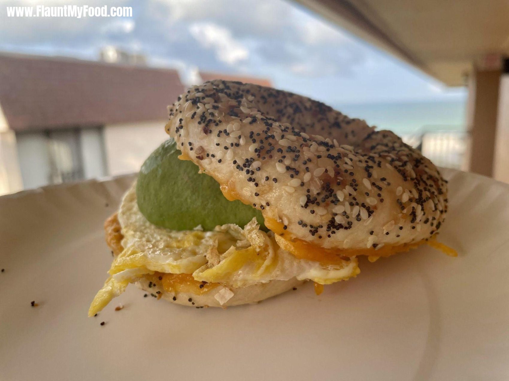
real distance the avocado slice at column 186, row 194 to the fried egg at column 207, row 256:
1.1 inches.
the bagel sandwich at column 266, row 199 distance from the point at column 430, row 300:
2.7 inches.
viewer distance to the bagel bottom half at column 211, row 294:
5.8 inches.
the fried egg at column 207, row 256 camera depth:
5.9 inches.
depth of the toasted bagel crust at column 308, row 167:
5.6 inches.
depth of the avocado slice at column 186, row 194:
6.4 inches.
